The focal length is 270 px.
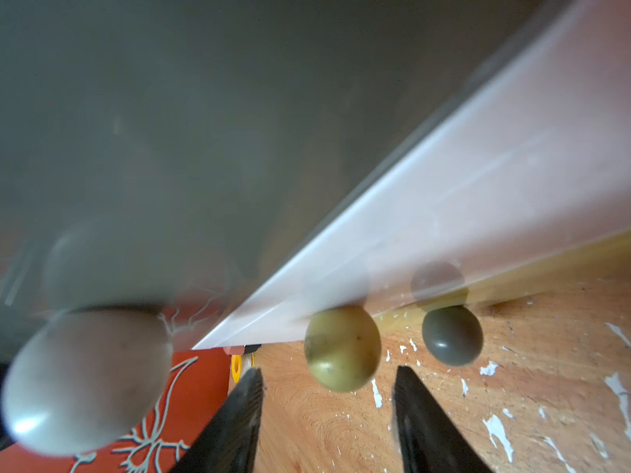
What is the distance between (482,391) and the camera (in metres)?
0.151

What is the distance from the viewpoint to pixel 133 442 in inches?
21.68

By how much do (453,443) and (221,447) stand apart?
0.177ft

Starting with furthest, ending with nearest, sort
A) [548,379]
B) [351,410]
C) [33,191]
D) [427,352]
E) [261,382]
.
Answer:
[351,410] → [427,352] → [548,379] → [261,382] → [33,191]

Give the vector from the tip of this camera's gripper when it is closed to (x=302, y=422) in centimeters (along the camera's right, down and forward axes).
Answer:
(-2.2, 16.6, 23.7)

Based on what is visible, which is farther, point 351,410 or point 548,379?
point 351,410

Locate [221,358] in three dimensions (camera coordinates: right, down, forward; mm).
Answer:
(-222, 271, 650)

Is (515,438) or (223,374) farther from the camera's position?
(223,374)

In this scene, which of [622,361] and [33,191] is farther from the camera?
[622,361]

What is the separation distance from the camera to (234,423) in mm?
70

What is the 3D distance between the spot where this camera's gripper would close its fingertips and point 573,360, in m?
0.116

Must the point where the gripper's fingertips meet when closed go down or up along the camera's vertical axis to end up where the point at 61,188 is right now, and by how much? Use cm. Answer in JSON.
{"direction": "up", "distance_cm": 5.5}

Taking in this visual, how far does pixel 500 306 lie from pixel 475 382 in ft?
0.152

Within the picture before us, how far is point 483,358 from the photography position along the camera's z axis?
0.153 m

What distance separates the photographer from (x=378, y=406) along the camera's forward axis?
8.78 inches

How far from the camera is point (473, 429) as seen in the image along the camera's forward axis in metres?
0.154

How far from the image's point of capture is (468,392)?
158 mm

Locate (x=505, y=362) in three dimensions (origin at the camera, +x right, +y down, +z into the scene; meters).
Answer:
(0.106, 0.065, 0.142)

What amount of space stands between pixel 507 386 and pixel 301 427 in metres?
0.267

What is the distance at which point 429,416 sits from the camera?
0.068 m

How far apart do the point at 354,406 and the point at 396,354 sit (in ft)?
0.255

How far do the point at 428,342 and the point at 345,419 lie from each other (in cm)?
16.9

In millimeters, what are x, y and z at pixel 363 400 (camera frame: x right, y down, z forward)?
(44, 138, 240)

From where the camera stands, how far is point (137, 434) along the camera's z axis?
1.822 feet

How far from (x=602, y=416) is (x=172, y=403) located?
694 millimetres

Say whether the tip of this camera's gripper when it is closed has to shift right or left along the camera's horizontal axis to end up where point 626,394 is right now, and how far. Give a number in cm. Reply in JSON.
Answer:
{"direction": "right", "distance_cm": 12.1}

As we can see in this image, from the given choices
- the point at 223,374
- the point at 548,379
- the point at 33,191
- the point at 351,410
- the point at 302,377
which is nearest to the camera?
the point at 33,191
